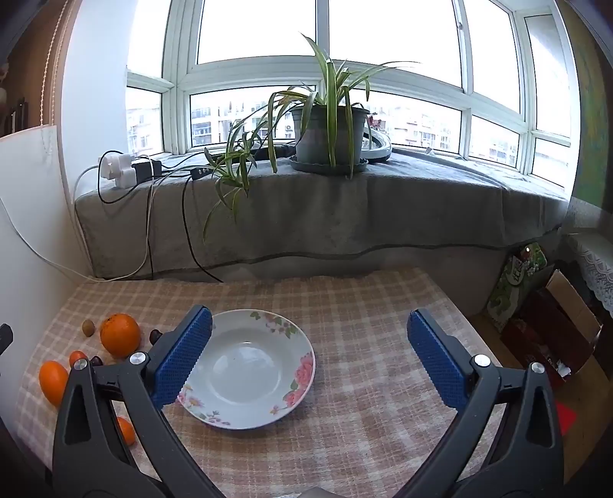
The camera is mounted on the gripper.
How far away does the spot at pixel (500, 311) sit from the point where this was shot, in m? approx. 0.545 m
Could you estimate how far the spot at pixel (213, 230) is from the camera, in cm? approx. 41.2 cm
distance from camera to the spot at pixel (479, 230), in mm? approx. 461 mm
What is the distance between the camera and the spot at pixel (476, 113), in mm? approx. 1007 mm
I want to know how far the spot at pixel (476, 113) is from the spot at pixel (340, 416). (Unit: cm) approx. 160.3 cm
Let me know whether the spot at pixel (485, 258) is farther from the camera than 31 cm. yes
